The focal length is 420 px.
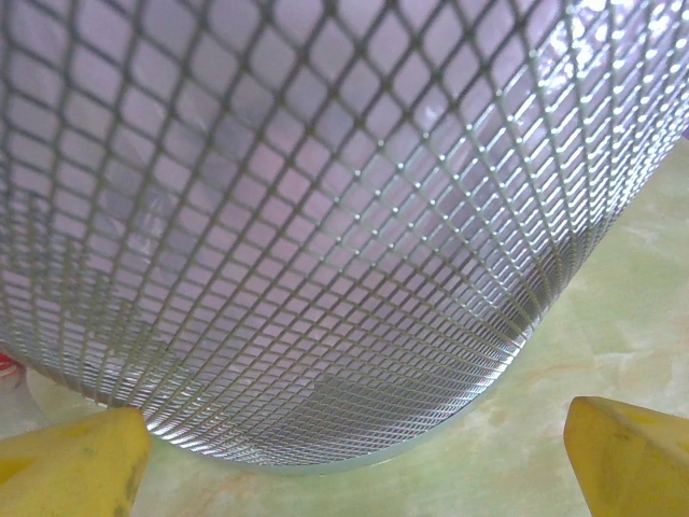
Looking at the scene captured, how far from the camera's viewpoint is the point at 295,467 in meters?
0.137

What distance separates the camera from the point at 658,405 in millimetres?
149

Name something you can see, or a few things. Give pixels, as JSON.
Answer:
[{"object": "diamond mesh wall", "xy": [324, 215]}]

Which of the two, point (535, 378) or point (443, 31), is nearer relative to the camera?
point (443, 31)

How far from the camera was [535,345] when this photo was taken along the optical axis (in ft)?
0.547

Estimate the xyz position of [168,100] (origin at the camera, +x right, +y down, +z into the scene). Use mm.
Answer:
(-20, -17, 46)

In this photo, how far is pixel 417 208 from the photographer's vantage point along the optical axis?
0.200 feet

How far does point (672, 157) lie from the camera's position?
0.234m

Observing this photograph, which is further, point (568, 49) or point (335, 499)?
point (335, 499)

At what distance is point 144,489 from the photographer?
14.1 centimetres

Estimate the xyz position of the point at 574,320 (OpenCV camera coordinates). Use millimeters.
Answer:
(94, 25, 172)

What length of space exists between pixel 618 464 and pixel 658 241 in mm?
161

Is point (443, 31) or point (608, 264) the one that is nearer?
point (443, 31)

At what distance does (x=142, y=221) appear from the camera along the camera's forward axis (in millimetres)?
56

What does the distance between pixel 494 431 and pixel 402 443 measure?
0.113 ft

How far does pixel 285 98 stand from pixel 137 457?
85 mm

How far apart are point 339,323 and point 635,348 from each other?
14.6cm

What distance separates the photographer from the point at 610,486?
0.258 ft
